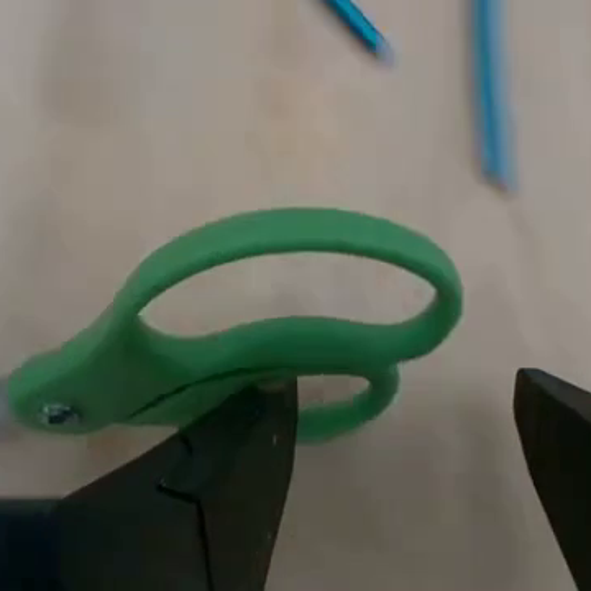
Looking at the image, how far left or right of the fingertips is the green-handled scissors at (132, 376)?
44 millimetres left
